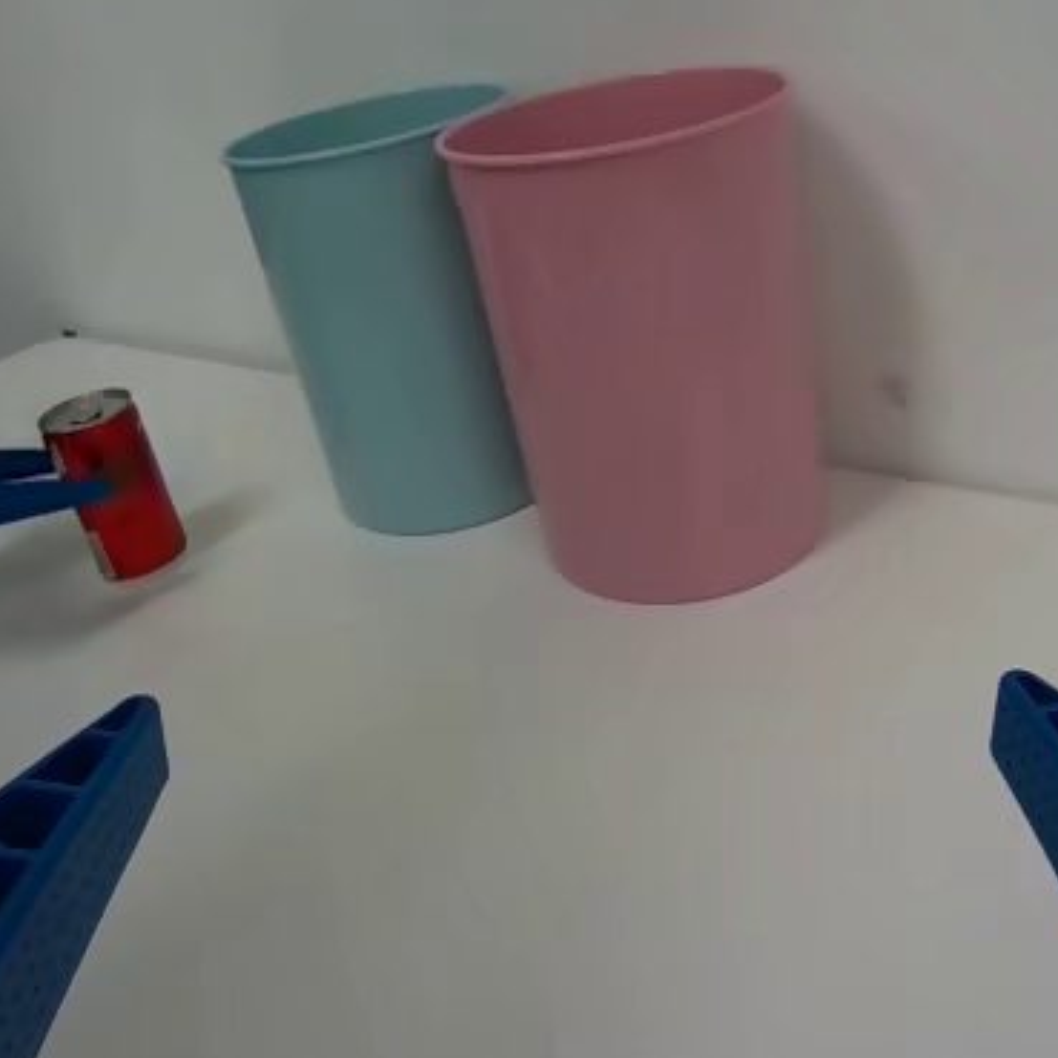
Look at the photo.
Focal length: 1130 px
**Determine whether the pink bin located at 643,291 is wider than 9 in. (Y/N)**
N.

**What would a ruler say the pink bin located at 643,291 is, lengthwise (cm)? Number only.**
26.6

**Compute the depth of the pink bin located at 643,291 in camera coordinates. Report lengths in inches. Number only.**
18.3

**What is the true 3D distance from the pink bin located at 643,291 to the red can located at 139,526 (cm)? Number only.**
34.5

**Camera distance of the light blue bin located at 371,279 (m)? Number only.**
0.566

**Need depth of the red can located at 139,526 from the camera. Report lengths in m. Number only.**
0.637

